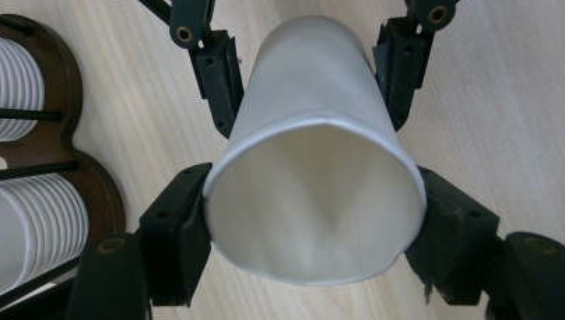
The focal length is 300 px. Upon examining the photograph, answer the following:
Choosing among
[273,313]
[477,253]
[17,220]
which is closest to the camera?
[477,253]

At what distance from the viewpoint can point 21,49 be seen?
207 mm

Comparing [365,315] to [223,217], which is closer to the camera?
[223,217]

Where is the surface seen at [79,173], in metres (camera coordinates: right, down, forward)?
(-0.146, 0.010, 0.214)

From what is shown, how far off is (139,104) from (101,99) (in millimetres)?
31

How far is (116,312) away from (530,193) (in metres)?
0.206

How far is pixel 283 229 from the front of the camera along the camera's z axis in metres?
0.078

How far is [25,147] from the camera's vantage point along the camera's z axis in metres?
0.219

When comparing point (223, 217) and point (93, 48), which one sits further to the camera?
point (93, 48)

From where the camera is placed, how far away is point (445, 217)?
68 millimetres

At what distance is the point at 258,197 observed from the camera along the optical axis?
0.075m

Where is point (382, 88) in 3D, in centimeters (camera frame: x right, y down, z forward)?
(3.5, -2.5, 10.8)

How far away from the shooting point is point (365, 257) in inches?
3.04

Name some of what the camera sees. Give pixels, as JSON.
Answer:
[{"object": "white paper cup", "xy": [318, 166]}]

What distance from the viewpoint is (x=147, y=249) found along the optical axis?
0.215 ft

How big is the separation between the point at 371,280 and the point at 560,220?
10.9 centimetres

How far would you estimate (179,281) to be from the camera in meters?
0.068

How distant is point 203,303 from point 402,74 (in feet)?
0.669
